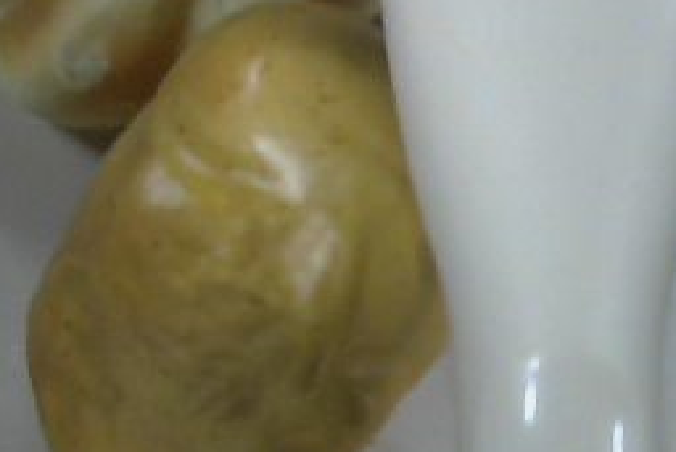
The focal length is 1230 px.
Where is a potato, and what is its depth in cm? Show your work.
Position in the image: (233, 318)
Edge pixels: (102, 168), (398, 398)
Size in the image = sqrt((398 - 102)^2 + (398 - 168)^2) = 375 px
Physical size ≈ 4.9 cm
Distance from the camera = focal length * physical size / size in the image = 1230 * 4.9 / 375 = 16.1 cm
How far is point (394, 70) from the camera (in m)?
0.14
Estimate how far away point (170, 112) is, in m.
0.15
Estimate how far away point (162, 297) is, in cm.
15.4
